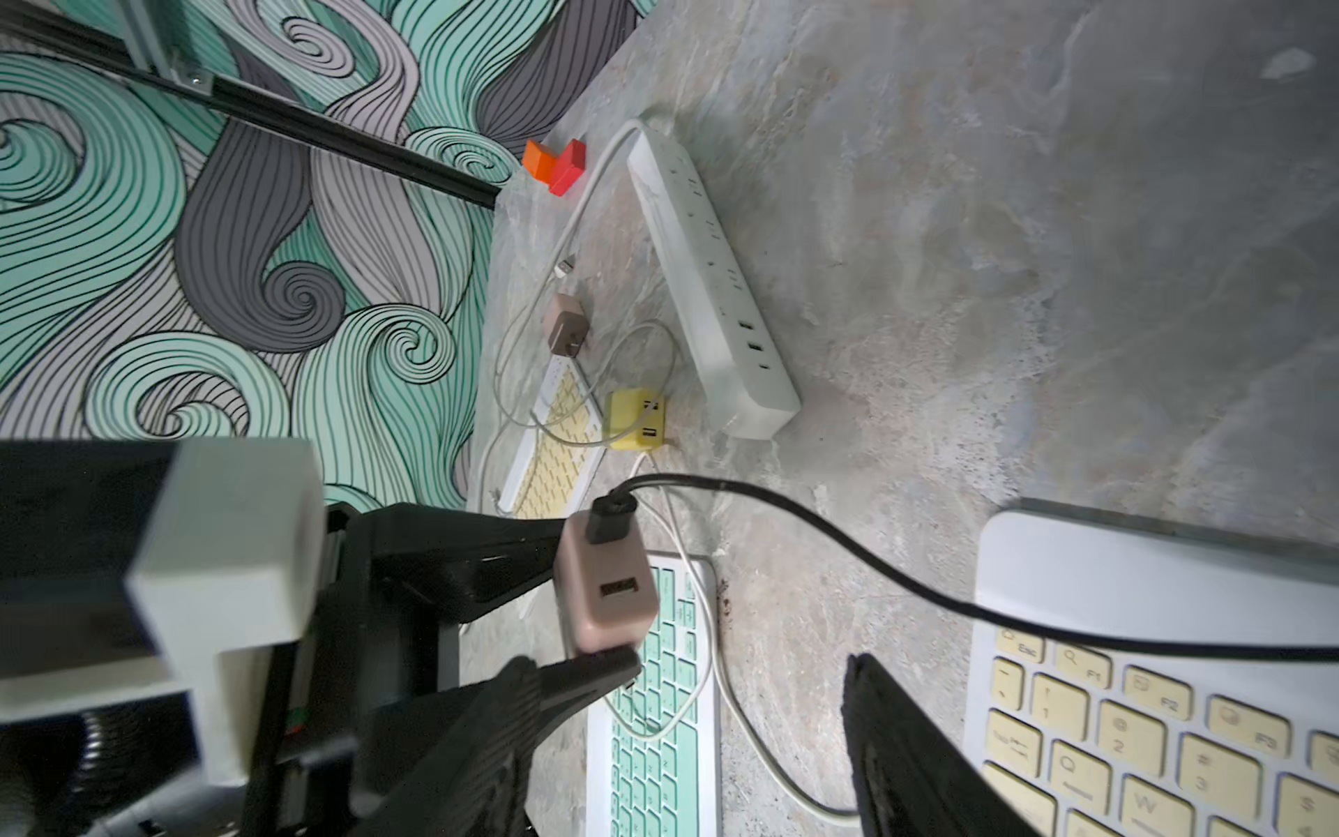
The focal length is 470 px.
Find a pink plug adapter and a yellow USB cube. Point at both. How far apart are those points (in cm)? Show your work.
Pink plug adapter: pixel (602, 568), depth ≈ 16.8 cm
Yellow USB cube: pixel (630, 402), depth ≈ 32.8 cm
Gap across the image ≈ 5.9 cm
Depth gap = 32.8 − 16.8 = 16.0 cm
Total distance = √(gap across the image² + depth gap²) = √(5.9² + 16.0²) = 17.1 cm
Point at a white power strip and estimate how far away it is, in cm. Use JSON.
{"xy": [746, 381], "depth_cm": 22.5}
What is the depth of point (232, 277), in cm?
61.8
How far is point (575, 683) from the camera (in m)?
0.163
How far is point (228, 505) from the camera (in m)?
0.094
